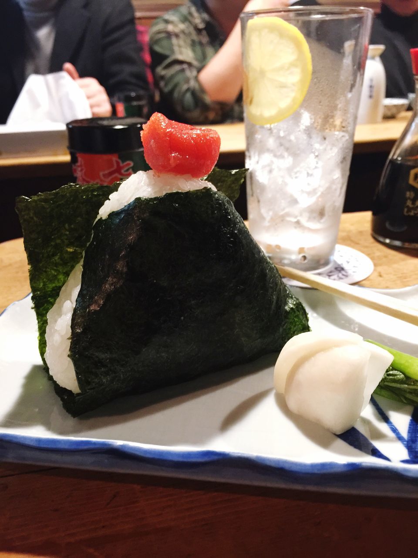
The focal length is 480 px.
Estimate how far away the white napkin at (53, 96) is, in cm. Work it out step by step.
Endpoints: (6, 120), (91, 115)
Physical span ≈ 11.3 cm
Span in pixels = √((91 - 6)² + (120 - 115)²) = 85 px
Distance from the camera = focal length · physical span / span in pixels = 480 · 11.3 / 85 = 63.8 cm
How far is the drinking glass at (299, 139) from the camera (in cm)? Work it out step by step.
Endpoints: (305, 6), (305, 271)
Physical span ≈ 15.6 cm
Span in pixels = 271 - 6 = 265 px
Distance from the camera = focal length · physical span / span in pixels = 480 · 15.6 / 265 = 28.3 cm
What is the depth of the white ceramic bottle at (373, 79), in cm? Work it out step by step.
Endpoints: (379, 44), (368, 124)
Physical span ≈ 11.3 cm
Span in pixels = √((379 - 368)² + (124 - 44)²) = 81 px
Distance from the camera = focal length · physical span / span in pixels = 480 · 11.3 / 81 = 67.0 cm
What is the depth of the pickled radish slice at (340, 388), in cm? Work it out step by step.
Endpoints: (281, 349), (370, 399)
Physical span ≈ 3.5 cm
Span in pixels = √((370 - 281)² + (399 - 349)²) = 102 px
Distance from the camera = focal length · physical span / span in pixels = 480 · 3.5 / 102 = 16.5 cm
